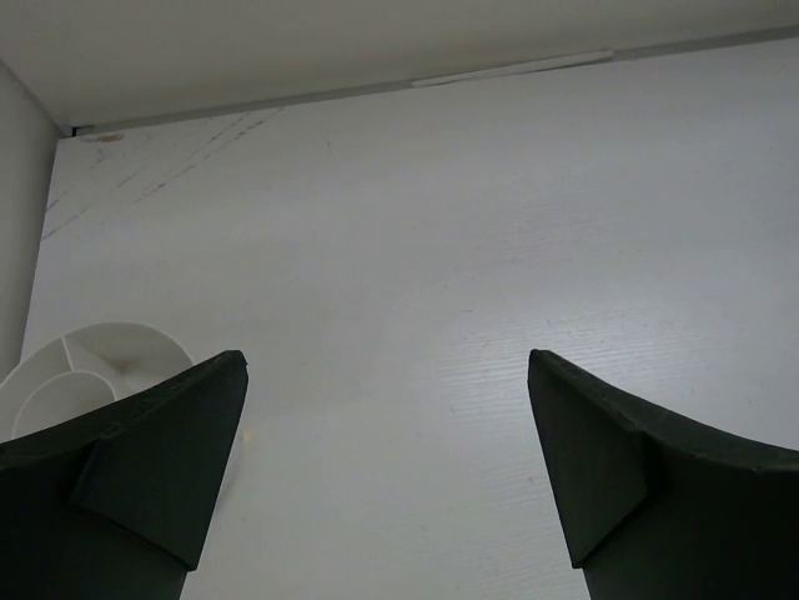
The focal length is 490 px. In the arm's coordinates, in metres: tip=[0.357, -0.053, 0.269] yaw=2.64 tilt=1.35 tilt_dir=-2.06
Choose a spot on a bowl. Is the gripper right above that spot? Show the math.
Bowl: pixel (75, 376)
Going straight down, the gripper lands at: (407, 474)
Error right in the picture ≈ -0.200 m
Error up in the picture ≈ 0.042 m
Picture right, in the arm's axes = (cos(yaw), sin(yaw)) = (cos(2.64), sin(2.64)) = (-0.877, 0.481)
Picture up, in the arm's axes = (-sin(yaw), cos(yaw)) = (-0.481, -0.877)
Move = error right × picture right + error up × picture up = -0.200 × (-0.877, 0.481) + 0.042 × (-0.481, -0.877) = (0.155, -0.133) m
New position = tip + move = (0.357, -0.053) + (0.155, -0.133) = (0.512, -0.186) m
Length of the move = √(0.155² + (-0.133)²) = 0.204 m
Lined up (within 0.02 m)? 0.204 ≥ 0.02, so no
